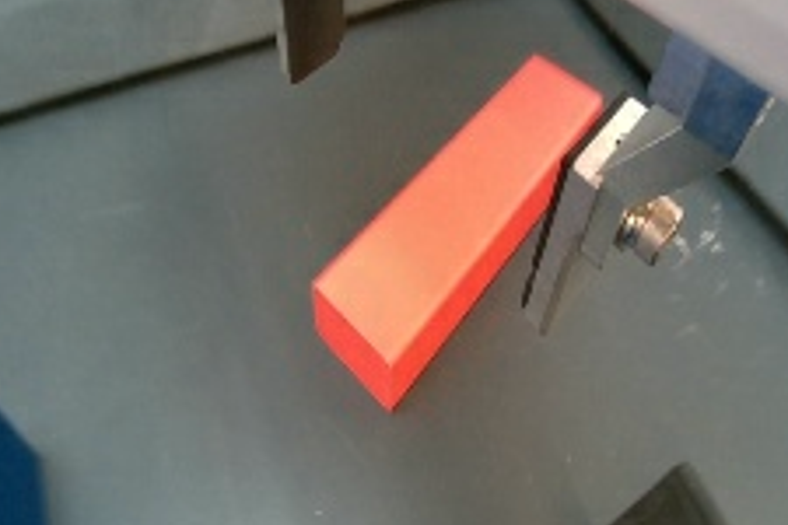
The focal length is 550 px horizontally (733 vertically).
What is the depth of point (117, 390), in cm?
21.1
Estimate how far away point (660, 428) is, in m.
0.204
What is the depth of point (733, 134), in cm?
8.7
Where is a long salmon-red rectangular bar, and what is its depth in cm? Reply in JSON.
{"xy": [401, 288], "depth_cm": 20.2}
